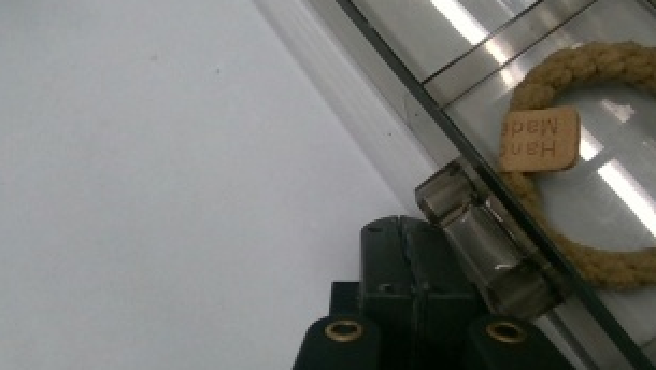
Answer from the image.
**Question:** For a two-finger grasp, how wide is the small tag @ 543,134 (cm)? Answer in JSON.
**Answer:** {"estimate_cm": 1.5}

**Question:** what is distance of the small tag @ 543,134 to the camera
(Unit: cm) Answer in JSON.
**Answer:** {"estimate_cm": 10.1}

